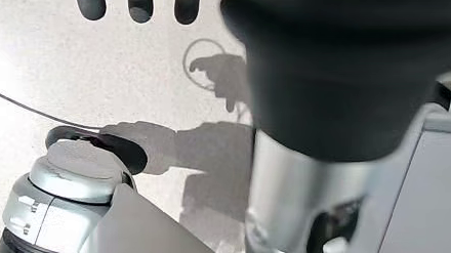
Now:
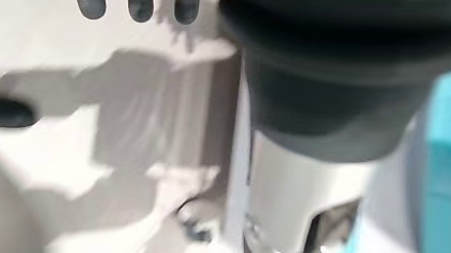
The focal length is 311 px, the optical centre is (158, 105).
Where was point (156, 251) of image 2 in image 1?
out of view
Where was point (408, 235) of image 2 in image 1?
out of view
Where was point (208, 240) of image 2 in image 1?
out of view
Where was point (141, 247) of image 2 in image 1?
out of view
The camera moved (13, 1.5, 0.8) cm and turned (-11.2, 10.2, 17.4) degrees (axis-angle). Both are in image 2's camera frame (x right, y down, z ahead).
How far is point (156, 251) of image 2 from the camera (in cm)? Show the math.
Same point in image 1: out of view, so can't triangulate
Depth ≈ 79.0 cm
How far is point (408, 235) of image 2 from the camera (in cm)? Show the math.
Same point in image 1: out of view, so can't triangulate
Depth ≈ 38.7 cm
